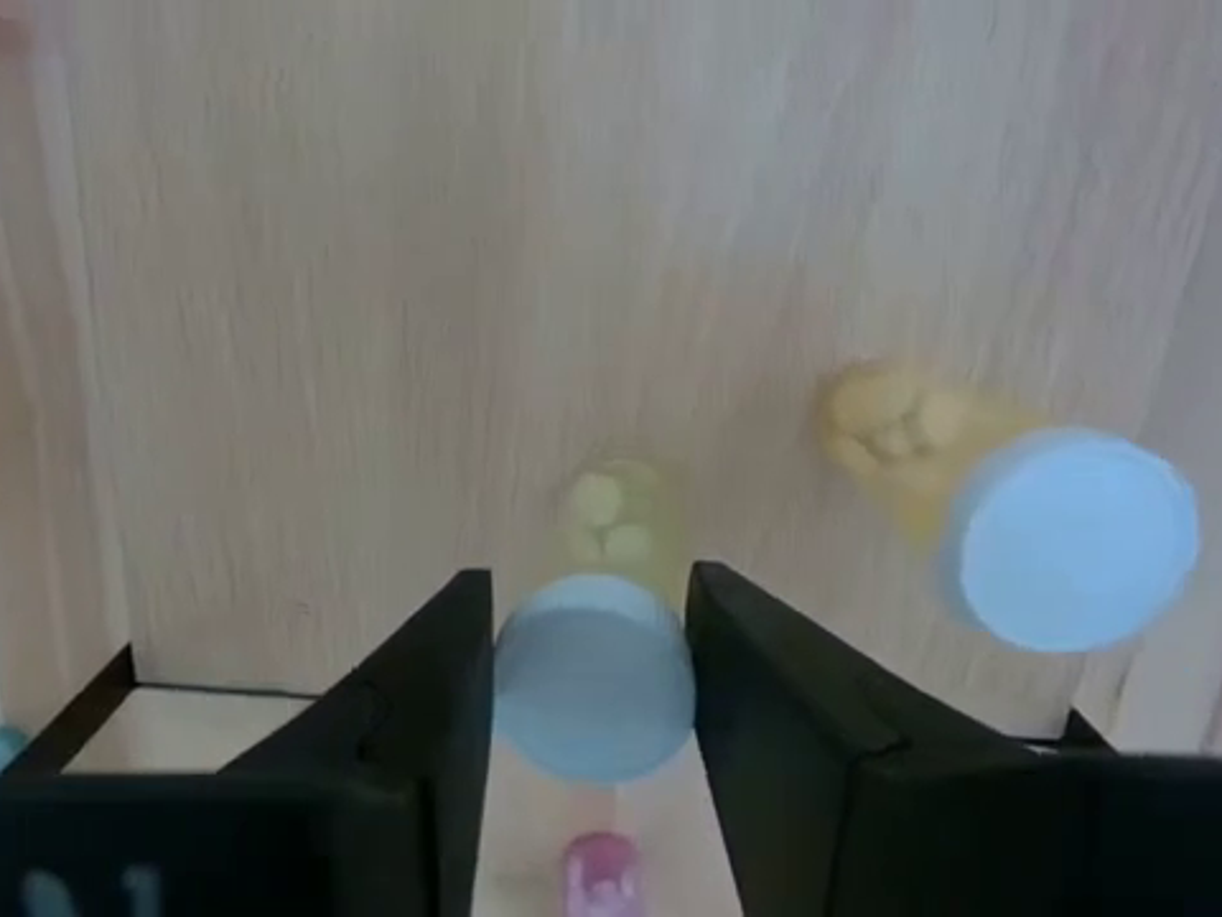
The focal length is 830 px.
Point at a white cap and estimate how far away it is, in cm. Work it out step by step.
Location: (1070, 536)
Endpoints: (964, 489), (1176, 595)
Size in pixels = √((1176 - 964)² + (595 - 489)²) = 237 px
Physical size ≈ 2.7 cm
Depth = focal length × physical size / size in pixels = 830 × 2.7 / 237 = 9.5 cm
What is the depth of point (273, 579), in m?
0.17
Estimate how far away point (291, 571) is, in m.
0.17
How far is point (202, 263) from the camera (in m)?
0.15
